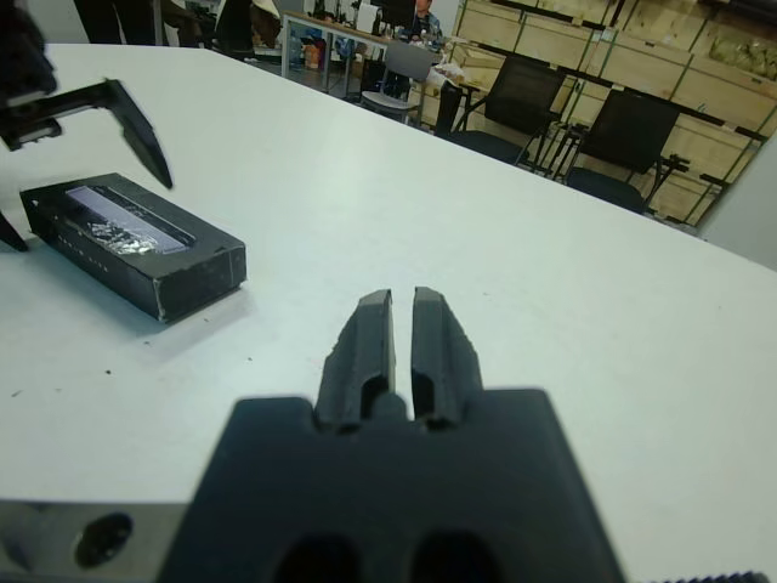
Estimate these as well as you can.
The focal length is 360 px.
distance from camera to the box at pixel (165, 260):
6.9 inches
